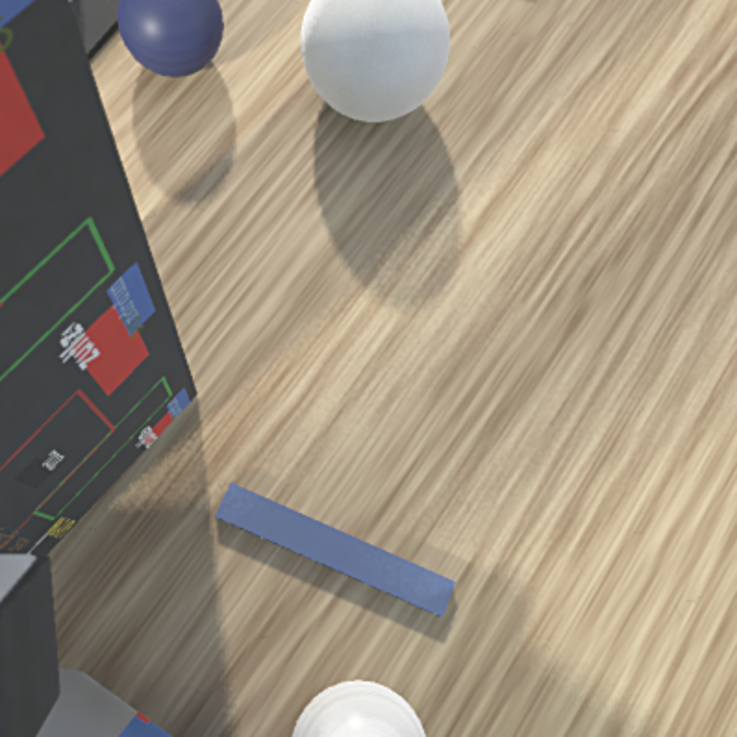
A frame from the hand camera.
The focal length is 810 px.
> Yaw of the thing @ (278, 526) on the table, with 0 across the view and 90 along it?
approx. 23°
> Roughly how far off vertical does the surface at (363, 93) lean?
approx. 14°
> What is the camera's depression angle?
approx. 73°
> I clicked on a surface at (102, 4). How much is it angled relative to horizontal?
approx. 0°
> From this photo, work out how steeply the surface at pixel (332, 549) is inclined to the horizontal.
approx. 0°
